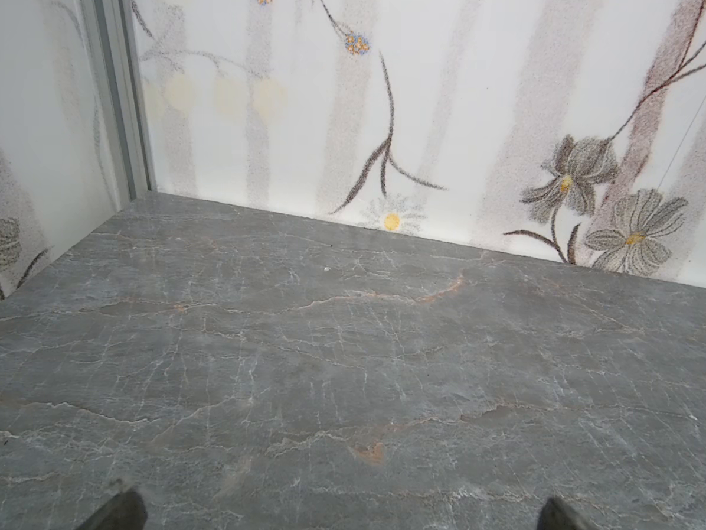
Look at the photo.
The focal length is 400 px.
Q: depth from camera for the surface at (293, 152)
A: Looks like 0.459 meters.
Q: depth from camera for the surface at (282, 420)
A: Looks like 0.226 meters.
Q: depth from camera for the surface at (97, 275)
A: Looks like 0.311 meters.
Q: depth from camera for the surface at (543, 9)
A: Looks like 0.391 meters.
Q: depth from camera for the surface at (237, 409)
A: Looks like 0.229 meters.
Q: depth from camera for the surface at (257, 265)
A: Looks like 0.352 meters.
